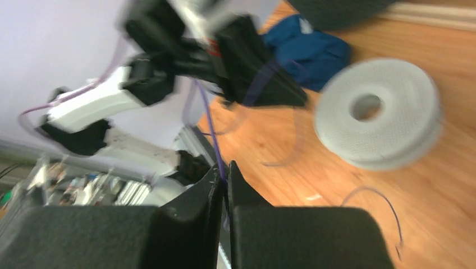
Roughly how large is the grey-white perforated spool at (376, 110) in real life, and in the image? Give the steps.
Actual size ≈ 20.7 cm
Opposite edges: (367, 61), (387, 169)
Size in the image = √((387 − 367)² + (169 − 61)²) = 110 px
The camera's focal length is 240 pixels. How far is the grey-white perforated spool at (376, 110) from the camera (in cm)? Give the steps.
Distance from the camera = focal length × actual size / size in the image = 240 × 20.7 / 110 = 45.2 cm
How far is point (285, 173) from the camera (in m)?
0.581
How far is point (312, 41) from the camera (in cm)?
59.8
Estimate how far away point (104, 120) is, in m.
0.523
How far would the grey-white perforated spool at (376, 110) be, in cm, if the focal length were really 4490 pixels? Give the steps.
Distance from the camera = focal length × actual size / size in the image = 4490 × 20.7 / 110 = 844.9 cm
